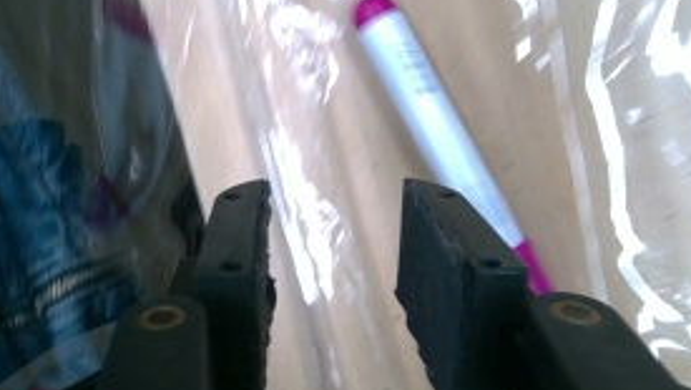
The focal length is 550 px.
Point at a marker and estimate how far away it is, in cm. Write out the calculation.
Pixel: (388, 36)
Edge pixels: (428, 160), (468, 138)
Size in pixels = sqrt((468 - 428)^2 + (160 - 138)^2) = 46 px
Physical size ≈ 1.4 cm
Distance from the camera = focal length * physical size / size in pixels = 550 * 1.4 / 46 = 16.7 cm
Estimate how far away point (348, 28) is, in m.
0.182
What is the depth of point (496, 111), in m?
0.175
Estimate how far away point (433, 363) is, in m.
0.086
